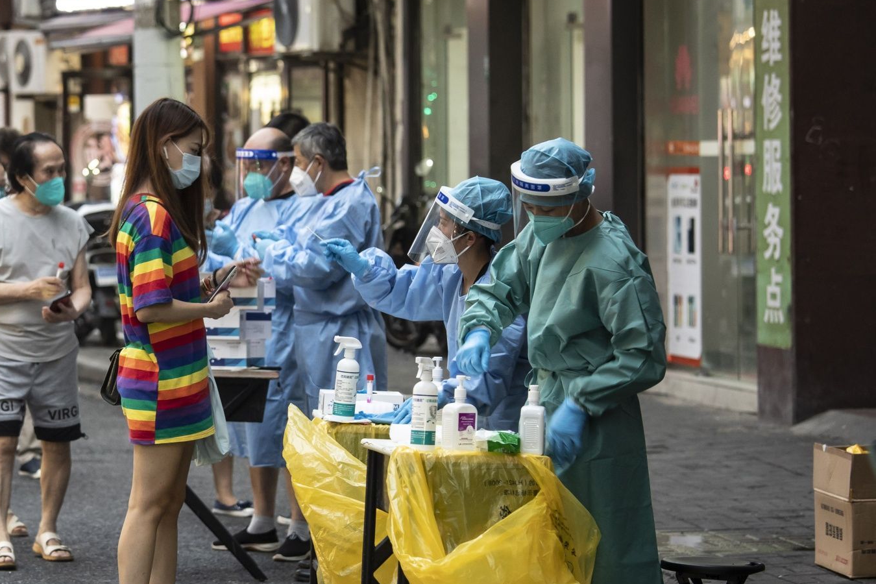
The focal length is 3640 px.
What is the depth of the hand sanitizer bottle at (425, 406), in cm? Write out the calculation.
Endpoints: (427, 357), (419, 445)
True size ≈ 25.4 cm
Apparent size = √((427 − 419)² + (445 − 357)²) = 88 px
Distance from the camera = focal length × true size / apparent size = 3640 × 25.4 / 88 = 1050.6 cm
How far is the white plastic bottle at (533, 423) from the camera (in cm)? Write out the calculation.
Endpoints: (533, 383), (531, 454)
True size ≈ 19.8 cm
Apparent size = √((533 − 531)² + (454 − 383)²) = 71 px
Distance from the camera = focal length × true size / apparent size = 3640 × 19.8 / 71 = 1015.1 cm
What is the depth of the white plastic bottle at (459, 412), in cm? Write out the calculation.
Endpoints: (461, 375), (458, 449)
True size ≈ 21.1 cm
Apparent size = √((461 − 458)² + (449 − 375)²) = 74 px
Distance from the camera = focal length × true size / apparent size = 3640 × 21.1 / 74 = 1037.9 cm
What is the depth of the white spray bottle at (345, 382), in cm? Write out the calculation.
Endpoints: (348, 336), (346, 419)
True size ≈ 28.0 cm
Apparent size = √((348 − 346)² + (419 − 336)²) = 83 px
Distance from the camera = focal length × true size / apparent size = 3640 × 28.0 / 83 = 1228.0 cm
